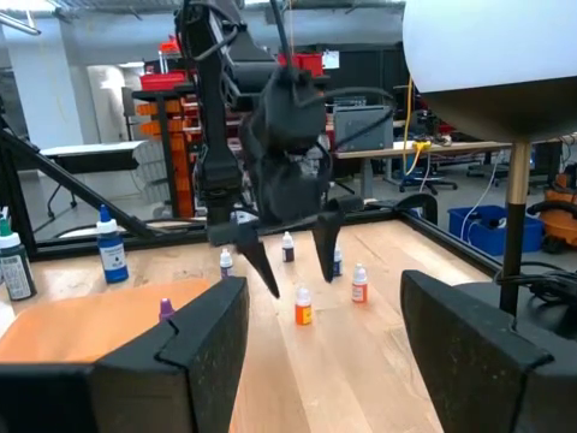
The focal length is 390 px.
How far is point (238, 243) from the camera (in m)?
0.42
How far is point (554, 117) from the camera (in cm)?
28.5
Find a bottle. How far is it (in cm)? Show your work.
Pixel: (11, 253)
Edges: (1, 219), (24, 298)
Size in the image = sqrt((24 - 1)^2 + (298 - 219)^2) = 82 px
True size ≈ 11.9 cm
Distance from the camera = focal length * true size / size in the image = 390 * 11.9 / 82 = 56.6 cm
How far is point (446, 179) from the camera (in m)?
3.70
